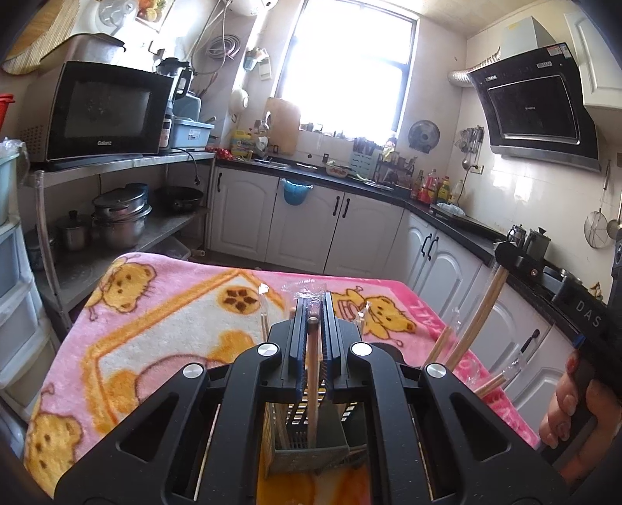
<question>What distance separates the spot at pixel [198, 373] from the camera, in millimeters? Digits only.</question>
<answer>64</answer>
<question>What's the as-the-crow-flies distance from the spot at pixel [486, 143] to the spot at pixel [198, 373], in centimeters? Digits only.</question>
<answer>204.8</answer>
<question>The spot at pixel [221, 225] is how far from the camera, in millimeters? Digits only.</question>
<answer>1535</answer>
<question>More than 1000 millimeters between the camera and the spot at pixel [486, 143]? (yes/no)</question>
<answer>Yes.</answer>
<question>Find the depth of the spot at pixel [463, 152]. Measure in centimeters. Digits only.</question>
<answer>161.7</answer>
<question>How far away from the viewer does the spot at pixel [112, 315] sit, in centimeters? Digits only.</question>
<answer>30.4</answer>
